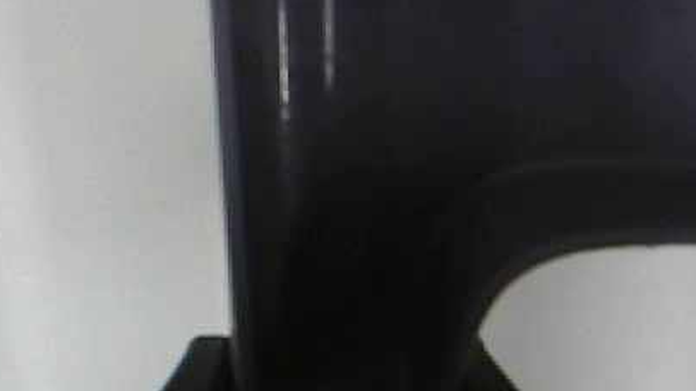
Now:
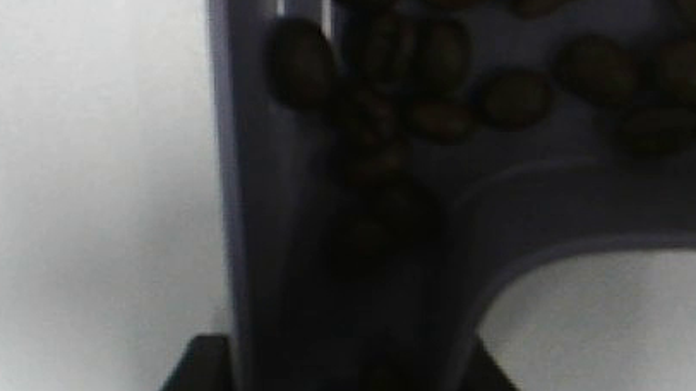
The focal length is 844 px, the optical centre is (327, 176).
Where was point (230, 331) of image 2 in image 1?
on the gripper
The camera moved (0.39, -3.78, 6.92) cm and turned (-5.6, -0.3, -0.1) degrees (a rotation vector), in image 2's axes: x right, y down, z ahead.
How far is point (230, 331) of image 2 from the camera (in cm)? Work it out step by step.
Match in image 1: it moves with the camera, so can't triangulate
Estimated depth ≈ 11.9 cm
